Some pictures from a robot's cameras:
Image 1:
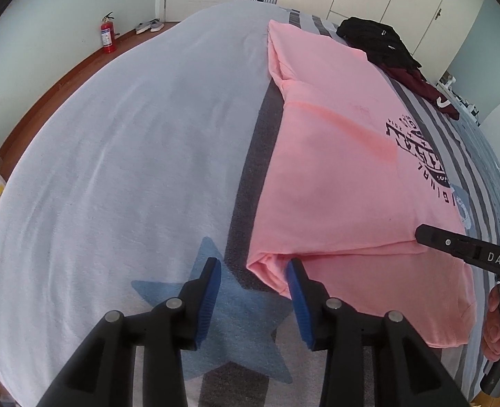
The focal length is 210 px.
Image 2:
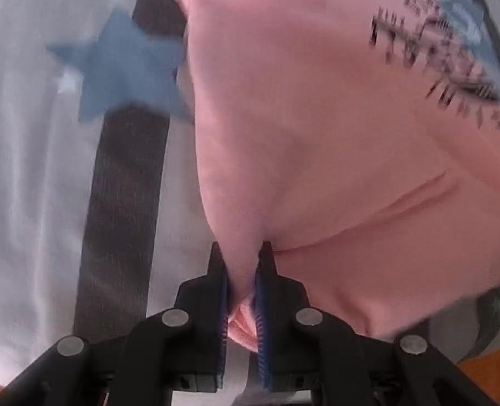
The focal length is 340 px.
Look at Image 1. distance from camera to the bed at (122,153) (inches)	6.5
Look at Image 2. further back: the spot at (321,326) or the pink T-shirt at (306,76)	pink T-shirt at (306,76)
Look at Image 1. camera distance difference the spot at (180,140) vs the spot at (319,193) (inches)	1.0
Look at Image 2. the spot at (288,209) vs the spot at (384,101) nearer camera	spot at (288,209)
